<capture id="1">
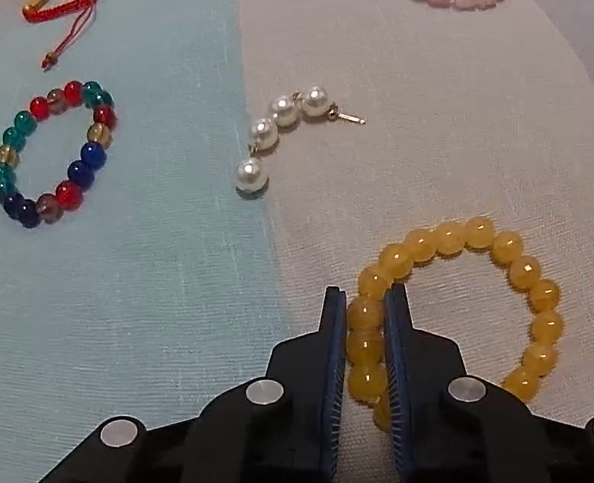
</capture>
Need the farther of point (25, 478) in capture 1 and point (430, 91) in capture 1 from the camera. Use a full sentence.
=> Looking at point (25, 478) in capture 1 and point (430, 91) in capture 1, the one further back is point (430, 91) in capture 1.
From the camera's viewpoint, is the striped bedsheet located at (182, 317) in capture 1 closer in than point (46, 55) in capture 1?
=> Yes
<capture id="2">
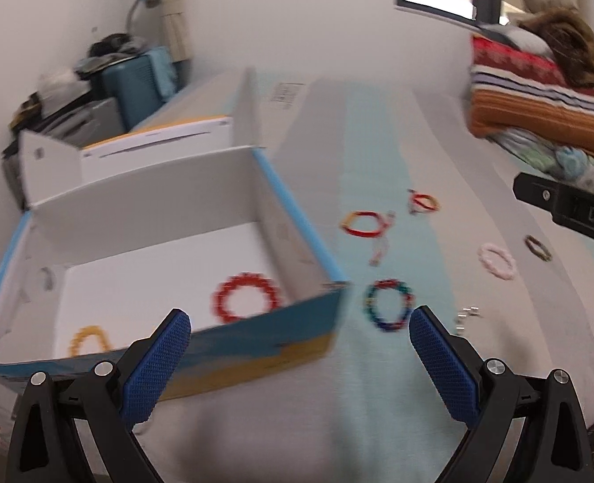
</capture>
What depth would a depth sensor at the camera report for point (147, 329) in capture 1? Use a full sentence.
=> Looking through the camera, point (147, 329) in capture 1 is about 137 millimetres away.
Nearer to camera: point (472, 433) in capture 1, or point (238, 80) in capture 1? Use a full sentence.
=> In the depth comparison of point (472, 433) in capture 1 and point (238, 80) in capture 1, the closer one is point (472, 433) in capture 1.
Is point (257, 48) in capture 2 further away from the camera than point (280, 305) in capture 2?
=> Yes
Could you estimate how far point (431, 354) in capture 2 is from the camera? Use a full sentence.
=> The camera is separated from point (431, 354) in capture 2 by 88 millimetres.
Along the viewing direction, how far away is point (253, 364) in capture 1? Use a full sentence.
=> The z-distance from the camera to point (253, 364) in capture 1 is 129 millimetres.
